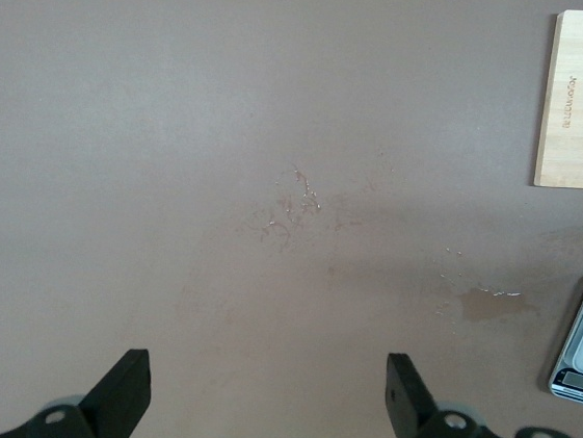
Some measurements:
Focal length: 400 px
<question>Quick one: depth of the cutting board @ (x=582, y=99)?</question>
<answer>562 millimetres</answer>
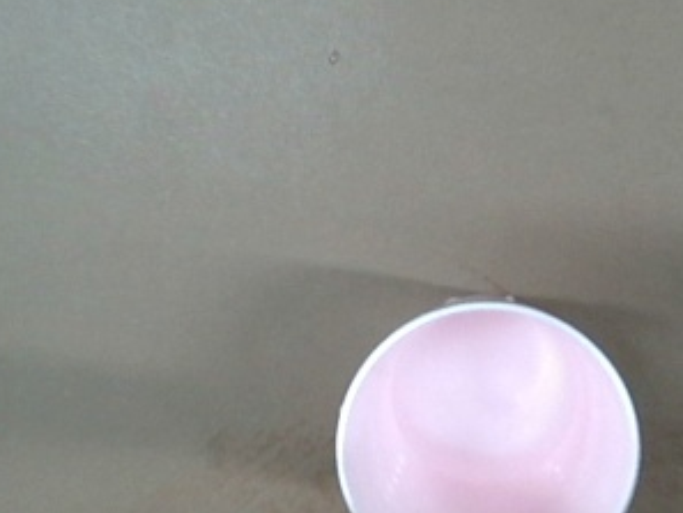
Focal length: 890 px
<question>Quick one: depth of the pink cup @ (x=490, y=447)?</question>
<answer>299 millimetres</answer>
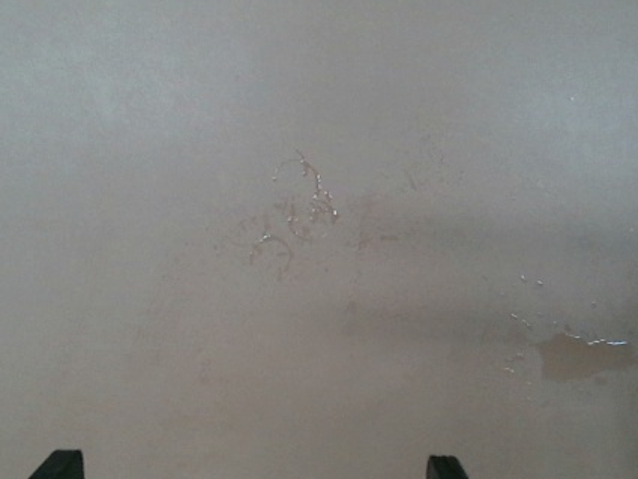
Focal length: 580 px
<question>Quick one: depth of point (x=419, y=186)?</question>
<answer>592 millimetres</answer>
